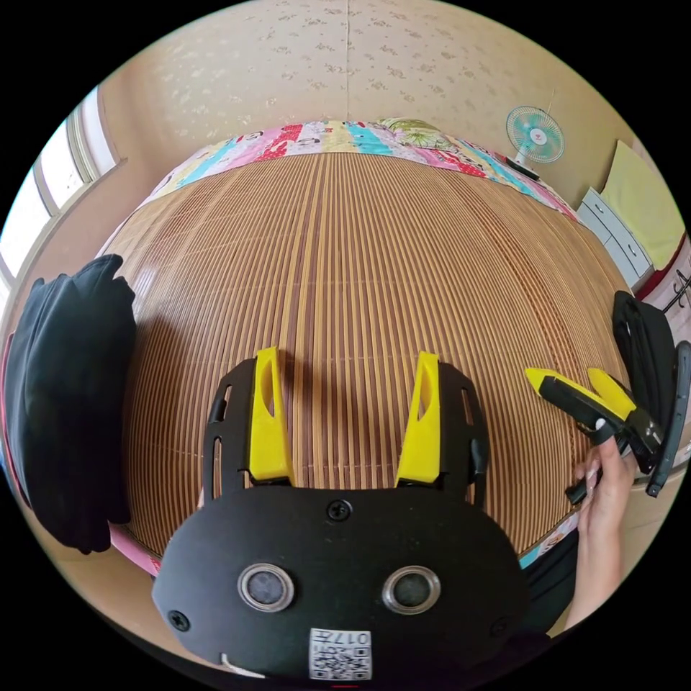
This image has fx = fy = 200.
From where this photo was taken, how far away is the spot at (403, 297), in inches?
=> About 9.6 inches
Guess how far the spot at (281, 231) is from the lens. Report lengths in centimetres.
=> About 29.4 centimetres
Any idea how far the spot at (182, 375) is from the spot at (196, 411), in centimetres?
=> About 5.2 centimetres
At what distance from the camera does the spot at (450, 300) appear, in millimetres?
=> About 244 millimetres
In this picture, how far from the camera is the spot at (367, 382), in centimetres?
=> About 20.1 centimetres
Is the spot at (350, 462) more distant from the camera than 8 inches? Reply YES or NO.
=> NO
